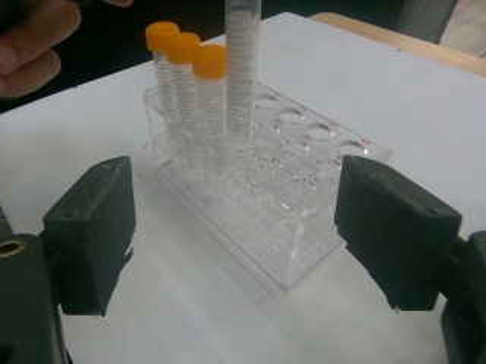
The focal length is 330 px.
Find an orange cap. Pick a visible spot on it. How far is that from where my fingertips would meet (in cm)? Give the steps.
Where the fingertips would meet: pixel (238, 201), depth ≈ 11.2 cm
Orange cap: pixel (183, 43), depth ≈ 18.7 cm
Ahead = object depth − fingertip depth = 18.7 − 11.2 = 7.5 cm
Right of the fingertips ≈ -2.5 cm
Down from the fingertips ≈ -8.6 cm
Straight-line distance = √(ahead² + right² + down²) = √(7.5² + (-2.5)² + (-8.6)²) = 11.7 cm
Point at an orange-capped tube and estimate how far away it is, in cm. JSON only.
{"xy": [208, 58], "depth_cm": 17.3}
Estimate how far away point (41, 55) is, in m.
0.158
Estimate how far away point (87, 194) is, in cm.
7.9
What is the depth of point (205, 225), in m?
0.248
